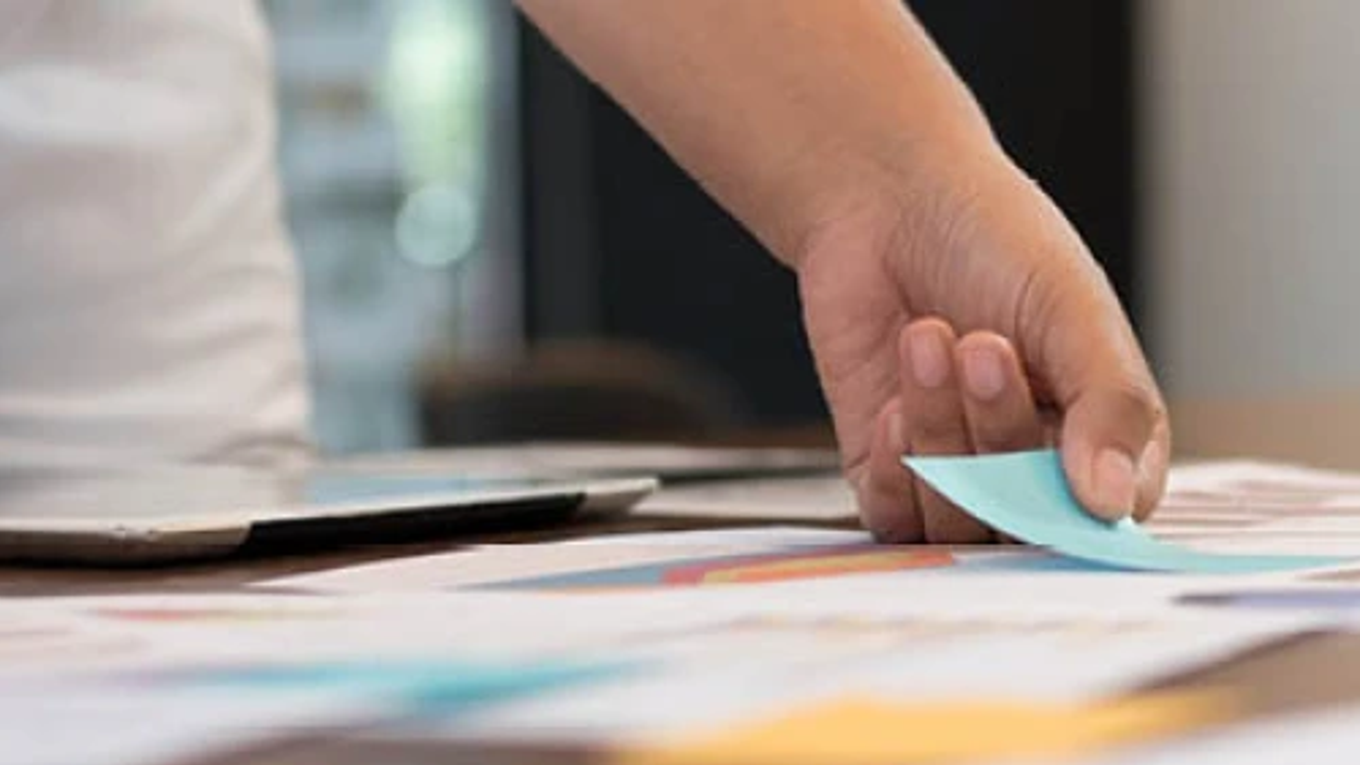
**Question:** between the paper @ x=1070, y=583 and the blue sticky note @ x=422, y=681 which is further from camera
Tell me briefly.
**Answer:** The paper is more distant.

**Question:** What's the distance to the sticky note @ x=907, y=736 from the camera position? (in m) Tell me briefly.
**Answer:** Approximately 0.579 meters.

**Question:** The blue sticky note @ x=422, y=681: how long? (in m) Tell me briefly.
**Answer:** I make the blue sticky note @ x=422, y=681 about 0.065 meters.

**Question:** How far does the blue sticky note @ x=422, y=681 sit from the sticky note @ x=907, y=736? (in m) Tell me briefly.
**Answer:** Roughly 0.089 meters in a straight line.

